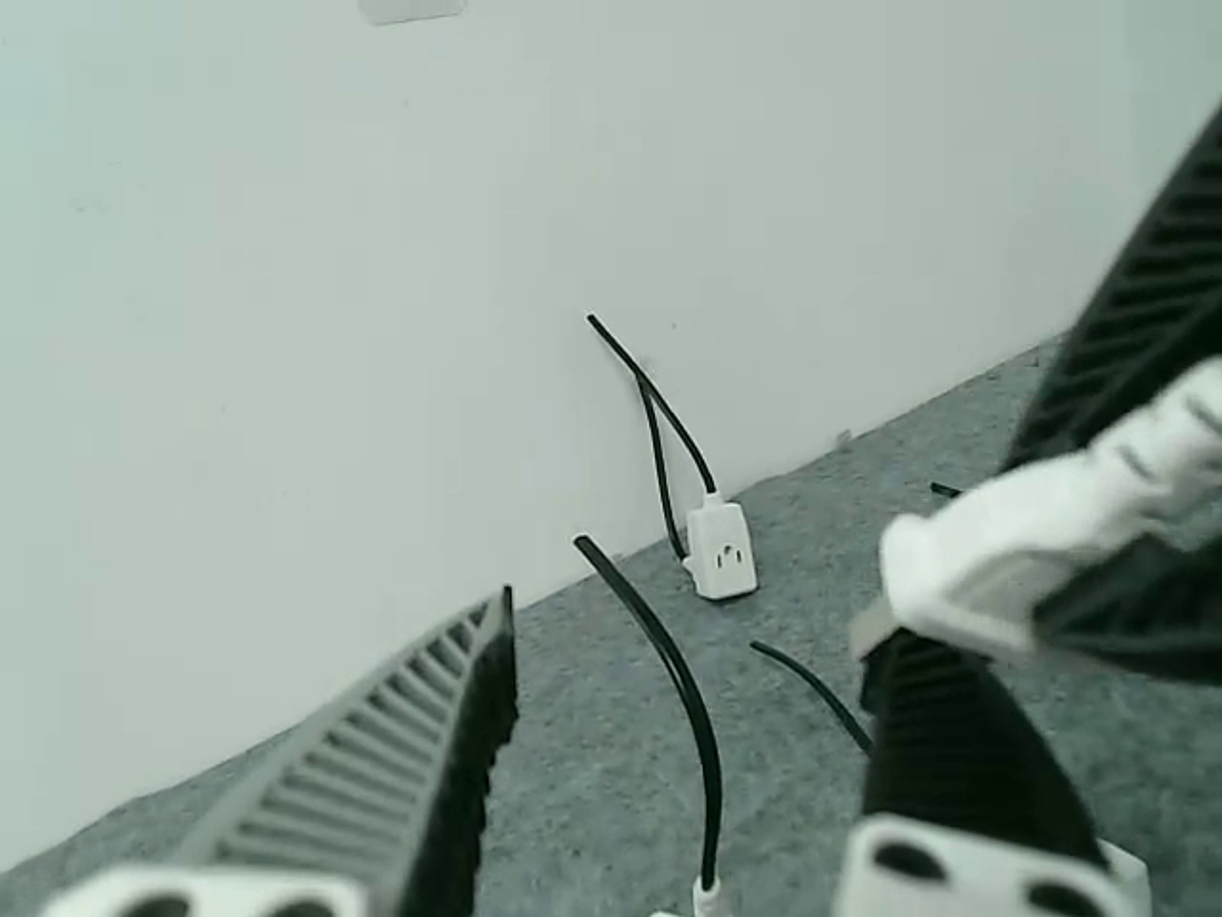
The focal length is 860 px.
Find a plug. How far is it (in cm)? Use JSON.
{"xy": [718, 562], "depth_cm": 48.7}
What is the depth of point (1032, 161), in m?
0.64
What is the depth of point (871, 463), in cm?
59.9
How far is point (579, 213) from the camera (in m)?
0.50
